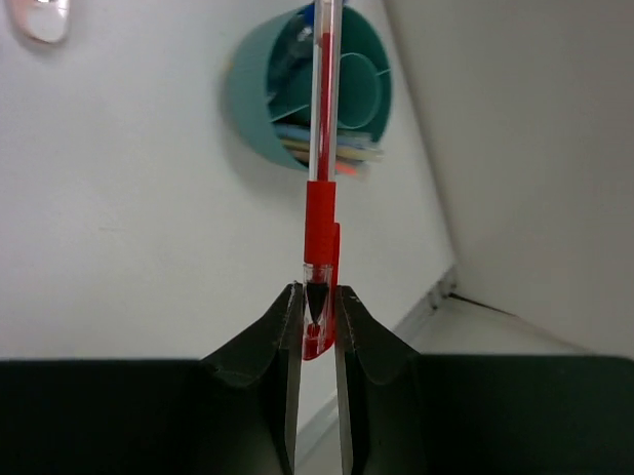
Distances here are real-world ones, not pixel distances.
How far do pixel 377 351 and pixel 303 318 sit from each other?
0.184 feet

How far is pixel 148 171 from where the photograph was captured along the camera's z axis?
36.4cm

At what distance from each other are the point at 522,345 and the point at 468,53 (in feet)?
1.540

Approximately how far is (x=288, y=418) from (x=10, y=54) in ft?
1.127

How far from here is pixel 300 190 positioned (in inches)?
18.28

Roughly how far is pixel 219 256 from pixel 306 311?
30.7 cm

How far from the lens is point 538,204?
1.726ft

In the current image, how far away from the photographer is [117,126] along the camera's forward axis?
341mm

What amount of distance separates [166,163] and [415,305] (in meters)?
0.438

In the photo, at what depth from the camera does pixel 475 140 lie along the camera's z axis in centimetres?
53.8

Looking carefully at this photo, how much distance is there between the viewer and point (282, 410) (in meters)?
0.074

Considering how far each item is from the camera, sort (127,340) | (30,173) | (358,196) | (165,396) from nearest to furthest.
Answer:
(165,396) < (30,173) < (127,340) < (358,196)

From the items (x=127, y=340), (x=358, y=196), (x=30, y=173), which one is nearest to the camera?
(x=30, y=173)

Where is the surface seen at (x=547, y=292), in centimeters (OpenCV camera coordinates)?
(35.3, 8.5, 61.6)

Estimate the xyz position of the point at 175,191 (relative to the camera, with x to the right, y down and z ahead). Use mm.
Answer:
(-134, -44, 382)

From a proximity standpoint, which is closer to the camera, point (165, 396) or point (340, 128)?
point (165, 396)

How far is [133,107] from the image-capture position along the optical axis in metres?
0.344

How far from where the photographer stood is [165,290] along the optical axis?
1.308 feet

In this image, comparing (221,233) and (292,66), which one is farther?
(221,233)

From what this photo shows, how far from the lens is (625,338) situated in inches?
21.80

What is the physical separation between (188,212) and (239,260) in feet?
0.257

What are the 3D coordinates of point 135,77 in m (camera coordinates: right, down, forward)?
(-0.154, -0.136, 0.340)
